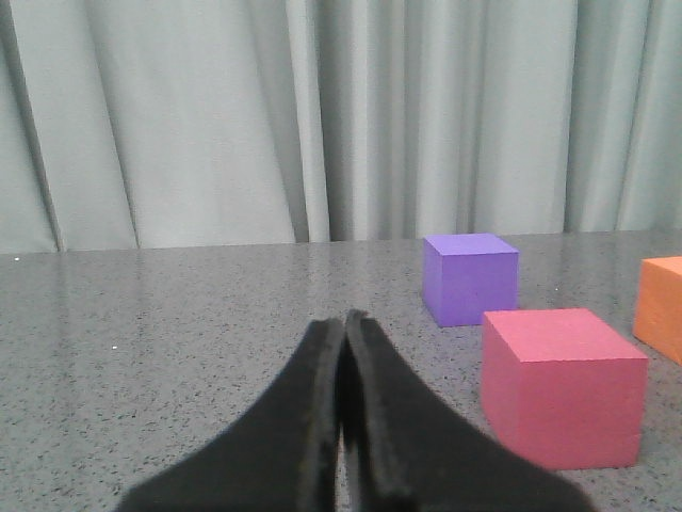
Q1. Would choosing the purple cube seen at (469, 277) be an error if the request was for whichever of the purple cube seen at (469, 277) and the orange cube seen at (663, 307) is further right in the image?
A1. yes

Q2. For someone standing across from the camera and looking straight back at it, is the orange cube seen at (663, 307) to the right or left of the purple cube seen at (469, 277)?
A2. left

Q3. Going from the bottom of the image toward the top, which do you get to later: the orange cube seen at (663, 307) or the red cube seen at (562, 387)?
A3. the orange cube

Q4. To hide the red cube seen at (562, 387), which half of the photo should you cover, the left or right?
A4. right

